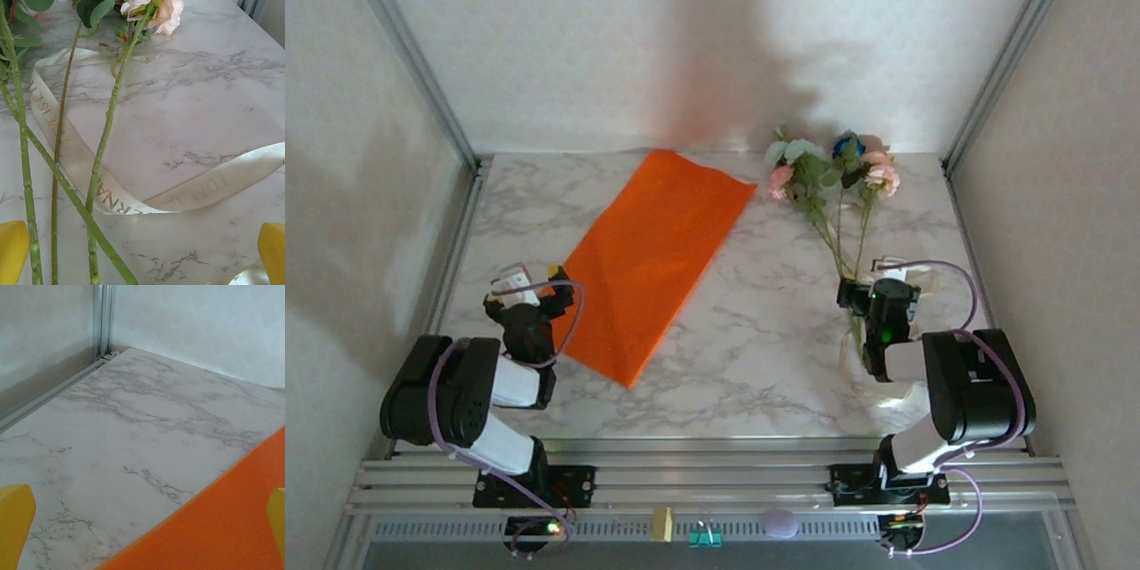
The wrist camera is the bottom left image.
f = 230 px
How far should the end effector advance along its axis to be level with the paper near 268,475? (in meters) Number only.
0.137
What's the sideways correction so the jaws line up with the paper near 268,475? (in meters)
right: 0.134
